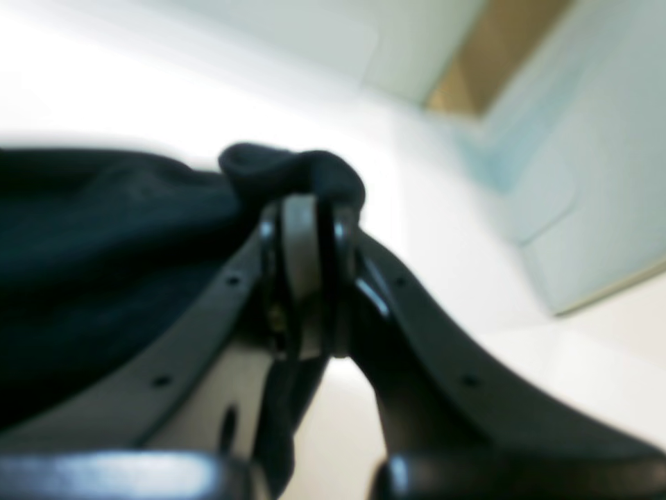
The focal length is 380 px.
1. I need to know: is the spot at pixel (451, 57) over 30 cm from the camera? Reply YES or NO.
YES.
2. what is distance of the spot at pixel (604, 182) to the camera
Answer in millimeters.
408 mm.
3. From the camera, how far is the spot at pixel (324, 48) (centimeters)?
55.2 cm.
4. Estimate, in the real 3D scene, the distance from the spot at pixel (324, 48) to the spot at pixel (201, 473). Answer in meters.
0.603 m.
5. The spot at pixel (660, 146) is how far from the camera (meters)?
0.362 m.
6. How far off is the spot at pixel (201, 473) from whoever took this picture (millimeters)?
36 mm.
